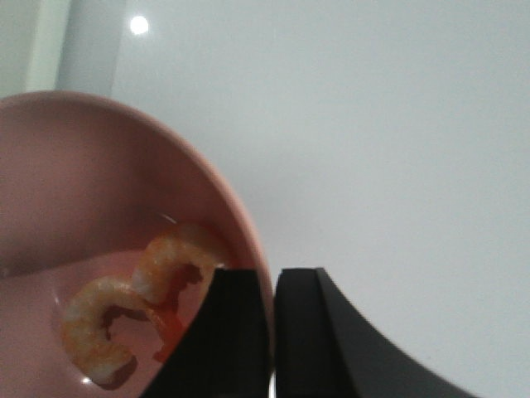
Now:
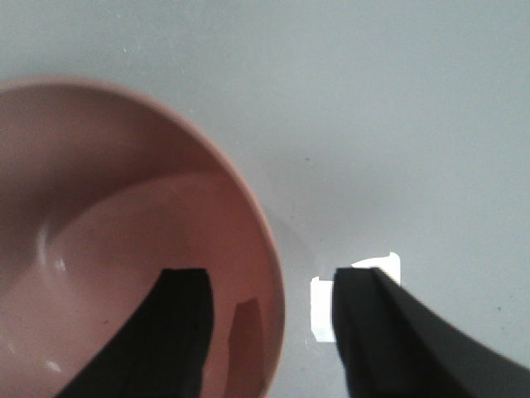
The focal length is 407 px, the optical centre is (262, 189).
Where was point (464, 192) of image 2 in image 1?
[426, 270]
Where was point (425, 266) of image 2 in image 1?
[394, 318]
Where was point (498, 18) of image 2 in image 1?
[456, 163]
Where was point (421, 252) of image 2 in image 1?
[393, 307]
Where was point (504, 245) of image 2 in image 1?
[448, 312]
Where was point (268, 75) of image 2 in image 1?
[309, 167]
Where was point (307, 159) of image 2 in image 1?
[325, 227]
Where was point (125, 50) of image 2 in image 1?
[218, 131]
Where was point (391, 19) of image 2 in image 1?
[391, 150]
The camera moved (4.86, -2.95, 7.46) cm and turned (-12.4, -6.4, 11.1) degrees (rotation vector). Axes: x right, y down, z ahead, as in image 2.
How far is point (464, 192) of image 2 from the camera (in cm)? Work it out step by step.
Match in image 1: (426, 270)
Lens distortion: small
Without the rotation = (426, 270) rotated by (12.4, 6.4, -11.1) degrees = (484, 144)
Parallax in y = 144 − 192 = -48 px
Pixels from centre = 144 − 189 = -45 px
Depth = (focal length × move down − pixels from centre × move ahead) ÷ parallax = (407 × (-2.95) − (-45) × 7.46) ÷ (-48) = (-1200.65 − (-335.7)) ÷ (-48) = -864.95 ÷ (-48) = 18.0 cm
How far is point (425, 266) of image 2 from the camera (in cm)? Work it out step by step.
Match in image 1: (394, 318)
Lens distortion: small
Without the rotation = (394, 318) rotated by (12.4, 6.4, -11.1) degrees = (455, 198)
Parallax in y = 198 − 266 = -68 px
Pixels from centre = 198 − 189 = 9 px
Depth = (focal length × move down − pixels from centre × move ahead) ÷ parallax = (407 × (-2.95) − 9 × 7.46) ÷ (-68) = (-1200.65 − 67.14) ÷ (-68) = -1267.79 ÷ (-68) = 18.6 cm
